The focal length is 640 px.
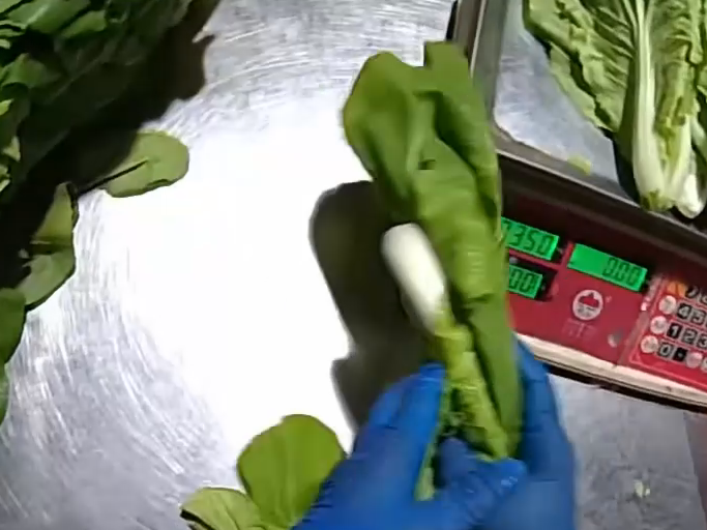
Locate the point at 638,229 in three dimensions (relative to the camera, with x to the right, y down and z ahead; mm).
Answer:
(209, -34, 440)

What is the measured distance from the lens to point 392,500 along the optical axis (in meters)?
0.263

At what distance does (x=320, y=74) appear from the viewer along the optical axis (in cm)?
53.6

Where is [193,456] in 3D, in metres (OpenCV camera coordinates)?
(-0.115, 0.133, 0.430)

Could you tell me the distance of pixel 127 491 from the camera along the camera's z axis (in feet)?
1.369

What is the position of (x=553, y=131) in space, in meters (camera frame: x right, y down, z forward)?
(0.139, -0.099, 0.432)

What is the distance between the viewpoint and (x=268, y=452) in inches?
16.51

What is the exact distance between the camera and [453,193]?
0.337m

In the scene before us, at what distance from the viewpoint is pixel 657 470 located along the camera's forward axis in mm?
476

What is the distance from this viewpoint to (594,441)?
18.74 inches

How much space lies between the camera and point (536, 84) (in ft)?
1.449

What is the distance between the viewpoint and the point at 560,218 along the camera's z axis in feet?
1.452
